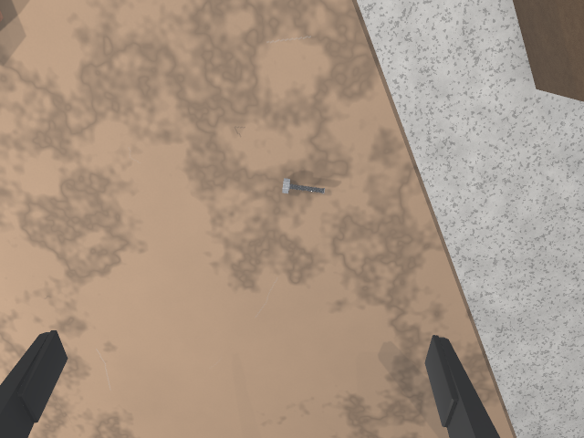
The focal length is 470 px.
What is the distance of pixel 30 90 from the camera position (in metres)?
0.224

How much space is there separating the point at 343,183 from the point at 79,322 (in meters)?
0.170

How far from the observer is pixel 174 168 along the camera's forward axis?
0.765 ft

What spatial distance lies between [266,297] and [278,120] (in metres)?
0.096

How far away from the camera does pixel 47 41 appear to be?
0.215 m

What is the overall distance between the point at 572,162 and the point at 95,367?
1.098 meters

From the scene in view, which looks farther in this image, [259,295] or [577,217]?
[577,217]

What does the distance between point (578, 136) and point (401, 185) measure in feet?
3.297

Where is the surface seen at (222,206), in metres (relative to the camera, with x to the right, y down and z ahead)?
(-0.035, -0.006, 0.239)

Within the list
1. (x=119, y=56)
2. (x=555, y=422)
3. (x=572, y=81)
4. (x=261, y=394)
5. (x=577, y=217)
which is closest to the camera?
(x=119, y=56)

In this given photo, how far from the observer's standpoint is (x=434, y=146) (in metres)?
1.066

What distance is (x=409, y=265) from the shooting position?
9.62 inches

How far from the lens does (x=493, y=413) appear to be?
0.276 m

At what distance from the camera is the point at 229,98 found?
0.719 ft

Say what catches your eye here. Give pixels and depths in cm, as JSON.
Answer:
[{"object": "bolt", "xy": [289, 185], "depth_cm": 22.8}]

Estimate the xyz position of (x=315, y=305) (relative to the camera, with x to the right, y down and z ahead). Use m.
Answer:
(0.013, 0.047, 0.257)

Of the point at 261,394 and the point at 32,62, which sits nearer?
the point at 32,62

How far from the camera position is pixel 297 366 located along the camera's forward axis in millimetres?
272
